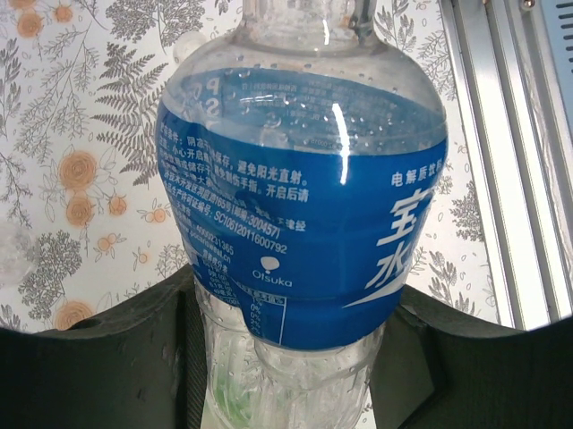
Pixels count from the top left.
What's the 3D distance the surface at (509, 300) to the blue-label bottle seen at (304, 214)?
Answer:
It's about 31.4 cm.
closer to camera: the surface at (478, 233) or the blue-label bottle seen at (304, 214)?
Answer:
The blue-label bottle seen at (304, 214) is closer to the camera.
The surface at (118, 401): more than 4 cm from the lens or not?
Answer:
yes
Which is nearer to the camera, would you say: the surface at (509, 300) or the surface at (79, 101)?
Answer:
Closer: the surface at (509, 300)
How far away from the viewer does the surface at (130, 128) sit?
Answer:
That's 34.6 cm.
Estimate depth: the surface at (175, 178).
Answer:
It's roughly 6.8 cm from the lens.
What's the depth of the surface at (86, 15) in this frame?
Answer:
I'd say 36.8 cm.
